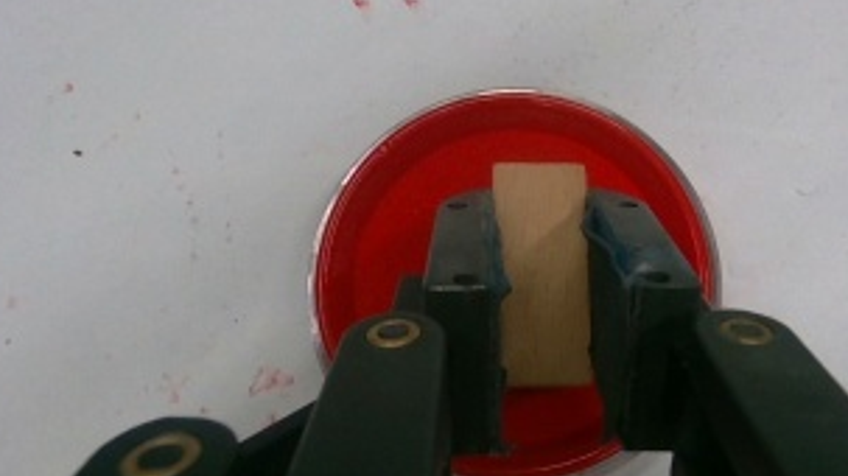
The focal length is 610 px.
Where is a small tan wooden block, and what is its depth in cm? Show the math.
Location: (541, 191)
Edge pixels: (539, 162), (545, 383)
Size in the image = √((545 - 539)² + (383 - 162)²) = 221 px
Actual size ≈ 3.9 cm
Distance from the camera = focal length · actual size / size in the image = 610 · 3.9 / 221 = 10.8 cm
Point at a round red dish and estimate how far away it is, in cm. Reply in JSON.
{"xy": [491, 127], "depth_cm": 12.3}
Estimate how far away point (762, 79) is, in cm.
13.7
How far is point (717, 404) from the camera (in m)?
0.07
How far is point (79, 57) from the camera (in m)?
0.14
